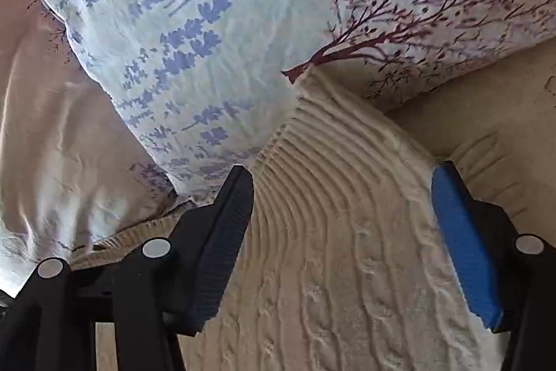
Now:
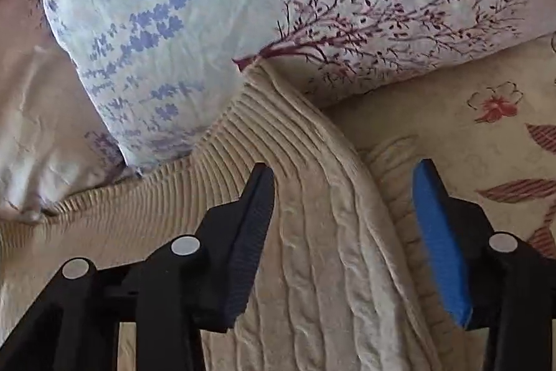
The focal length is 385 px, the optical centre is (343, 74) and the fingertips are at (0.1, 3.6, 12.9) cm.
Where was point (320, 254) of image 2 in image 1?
[404, 279]
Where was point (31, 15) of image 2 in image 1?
[57, 50]
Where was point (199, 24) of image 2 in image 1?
[238, 36]
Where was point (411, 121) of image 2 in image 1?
[487, 116]
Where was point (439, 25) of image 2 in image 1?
[509, 4]
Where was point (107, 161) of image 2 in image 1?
[157, 191]
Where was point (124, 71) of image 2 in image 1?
[162, 97]
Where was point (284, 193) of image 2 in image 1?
[355, 213]
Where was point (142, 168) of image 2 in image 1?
[195, 196]
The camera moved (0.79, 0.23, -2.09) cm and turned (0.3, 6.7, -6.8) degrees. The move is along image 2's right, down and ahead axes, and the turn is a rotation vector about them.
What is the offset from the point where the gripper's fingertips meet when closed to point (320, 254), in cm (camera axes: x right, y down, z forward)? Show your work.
Same point in image 1: (404, 279)
Lens distortion: too large to triangulate
Estimated depth ≈ 15.5 cm
Right of the camera ≈ -1.0 cm
Down from the camera ≈ 7.9 cm
From the fingertips = (right, down, depth) − fingertips = (-1.0, 7.9, 15.5) − (0.1, 3.6, 12.9) = (-1.1, 4.3, 2.6) cm
Between the fingers? no
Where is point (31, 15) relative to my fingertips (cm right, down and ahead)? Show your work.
Same point in image 1: (57, 50)
Lens distortion: too large to triangulate
Estimated depth ≈ 21.3 cm
Right of the camera ≈ -23.1 cm
Down from the camera ≈ -4.4 cm
From the fingertips = (right, down, depth) − fingertips = (-23.1, -4.4, 21.3) − (0.1, 3.6, 12.9) = (-23.2, -8.0, 8.4) cm
Between the fingers? no
